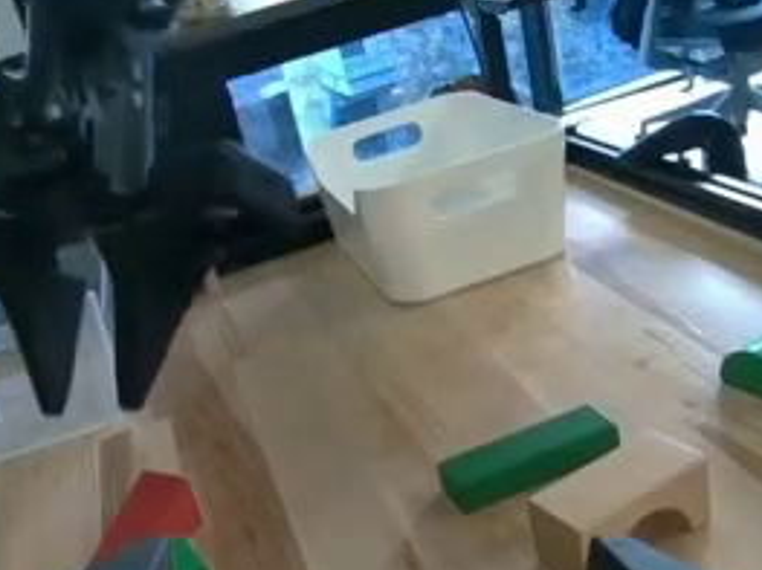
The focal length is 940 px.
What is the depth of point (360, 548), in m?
0.400
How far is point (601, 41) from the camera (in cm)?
347.6
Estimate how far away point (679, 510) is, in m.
0.346
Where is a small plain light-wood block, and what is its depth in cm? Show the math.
Position in the image: (647, 481)
Edge pixels: (536, 546), (706, 463)
Size in pixels = sqrt((706 - 536)^2 + (546 - 463)^2) = 189 px
Actual size ≈ 6.8 cm
Distance from the camera = focal length * actual size / size in pixels = 940 * 6.8 / 189 = 33.8 cm
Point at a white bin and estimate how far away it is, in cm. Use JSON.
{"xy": [441, 175], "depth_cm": 56.4}
